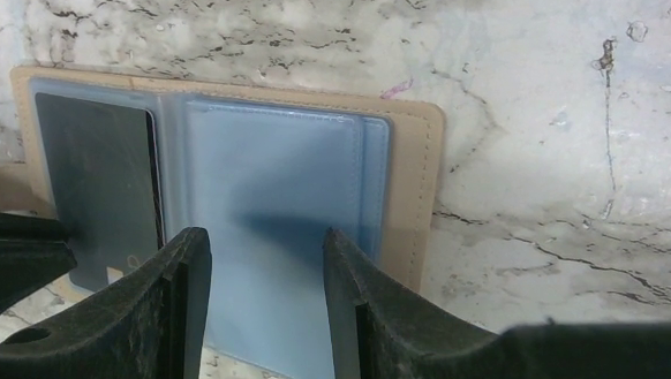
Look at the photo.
### Between the spot at (662, 59) and the spot at (28, 13), which is at greater depth? Tell me briefly.
That's the spot at (28, 13).

### Which has the larger depth value, the spot at (221, 227) or the spot at (589, 242)? Tell me briefly.
Probably the spot at (221, 227).

### What depth does the camera see the spot at (112, 187) at? [centimeters] Tell me briefly.
About 17.7 cm.

### So how much further back is the spot at (7, 274) than the spot at (342, 23), then? [centimeters] Tell me briefly.
It's 2.7 cm deeper.

### Calculate the distance from the spot at (112, 187) to the spot at (221, 227). [centimeters] Tell me briefly.
approx 4.6 cm

### Find the distance between the spot at (662, 59) and the spot at (7, 274). [centimeters] Tell me briefly.
Straight line: 20.3 cm.

